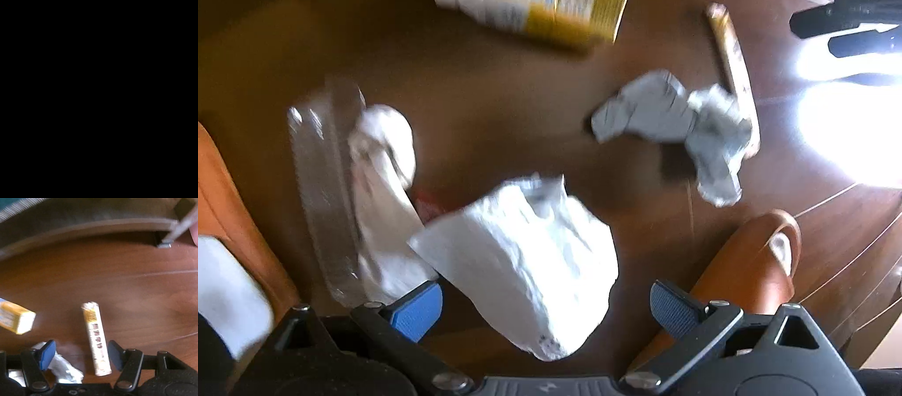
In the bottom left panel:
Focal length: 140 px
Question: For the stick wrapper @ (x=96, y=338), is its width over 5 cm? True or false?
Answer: false

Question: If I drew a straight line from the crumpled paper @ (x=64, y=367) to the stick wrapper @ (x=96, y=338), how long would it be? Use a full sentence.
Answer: The distance of the crumpled paper @ (x=64, y=367) from the stick wrapper @ (x=96, y=338) is about 8.2 cm.

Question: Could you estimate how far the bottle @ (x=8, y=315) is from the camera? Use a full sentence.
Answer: The bottle @ (x=8, y=315) has a depth from the camera of 25.4 cm.

